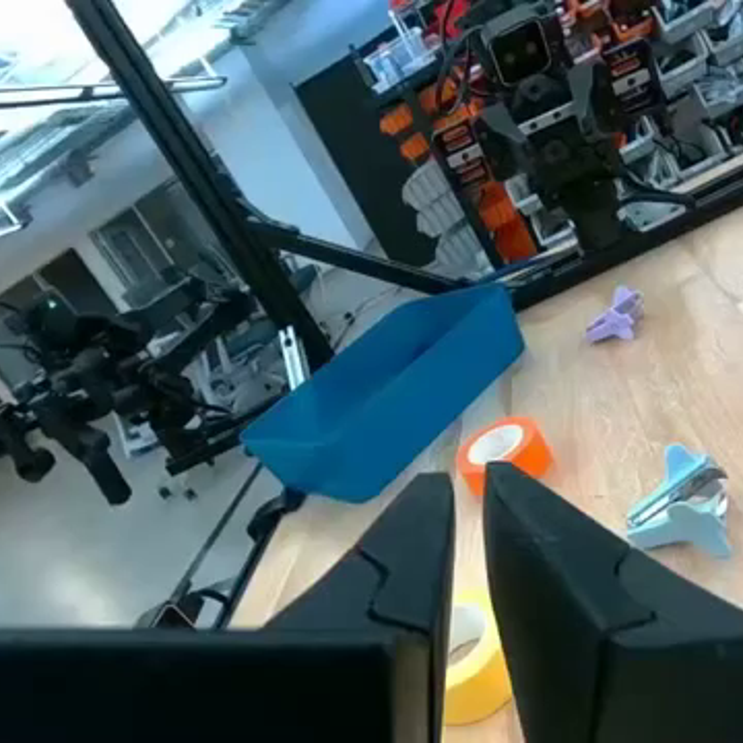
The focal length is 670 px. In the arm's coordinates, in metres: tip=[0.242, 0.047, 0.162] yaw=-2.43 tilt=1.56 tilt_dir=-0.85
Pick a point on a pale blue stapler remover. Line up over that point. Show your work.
Pale blue stapler remover: at (677, 517)
Where the gripper would land: below the picture
Error right in the picture ~ 0.042 m
Error up in the picture ~ 0.148 m
Picture right, in the arm's axes = (cos(yaw), sin(yaw)) = (cos(-2.43), sin(-2.43)) = (-0.757, -0.653)
Picture up, in the arm's axes = (-sin(yaw), cos(yaw)) = (0.653, -0.757)
Move = error right * picture right + error up * picture up = 0.042 * (-0.757, -0.653) + 0.148 * (0.653, -0.757) = (0.065, -0.139) m
New position = tip + move = (0.242, 0.047) + (0.065, -0.139) = (0.307, -0.092) m
Distance to move = sqrt(0.065**2 + (-0.139)**2) = 0.153 m
Lined up before the move (within 0.02 m)? 0.153 >= 0.02, so no
